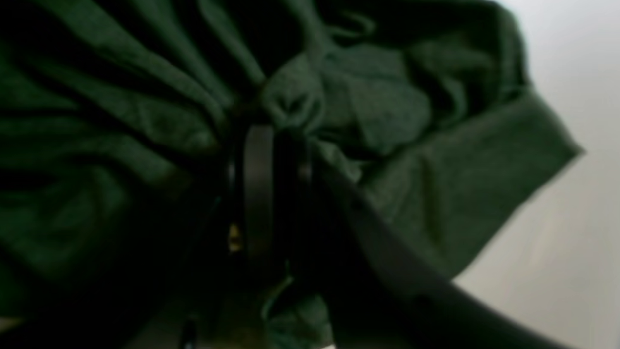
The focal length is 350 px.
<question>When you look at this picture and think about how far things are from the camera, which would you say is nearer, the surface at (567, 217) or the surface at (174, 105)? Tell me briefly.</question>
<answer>That's the surface at (174, 105).</answer>
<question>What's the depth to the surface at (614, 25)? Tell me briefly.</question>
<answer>7.7 in or so.</answer>
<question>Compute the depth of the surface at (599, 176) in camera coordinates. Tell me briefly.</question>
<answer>The camera is 8.1 in from the surface at (599, 176).</answer>
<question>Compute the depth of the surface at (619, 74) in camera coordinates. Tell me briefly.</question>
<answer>Somewhere near 7.9 in.</answer>
